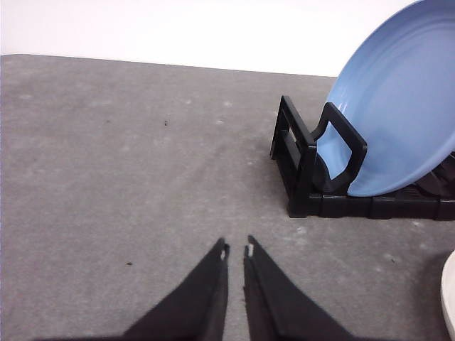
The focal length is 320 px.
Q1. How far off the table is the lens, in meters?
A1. About 0.207 metres

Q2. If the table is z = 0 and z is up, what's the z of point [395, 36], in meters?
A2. About 0.152 metres

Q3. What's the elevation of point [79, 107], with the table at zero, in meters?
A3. About 0.000 metres

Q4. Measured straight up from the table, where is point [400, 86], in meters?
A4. About 0.111 metres

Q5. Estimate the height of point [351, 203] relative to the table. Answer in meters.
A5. About 0.017 metres

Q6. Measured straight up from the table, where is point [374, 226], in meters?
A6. About 0.000 metres

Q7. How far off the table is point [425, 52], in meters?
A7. About 0.148 metres

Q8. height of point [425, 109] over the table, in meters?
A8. About 0.109 metres

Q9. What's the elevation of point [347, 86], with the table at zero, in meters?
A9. About 0.087 metres

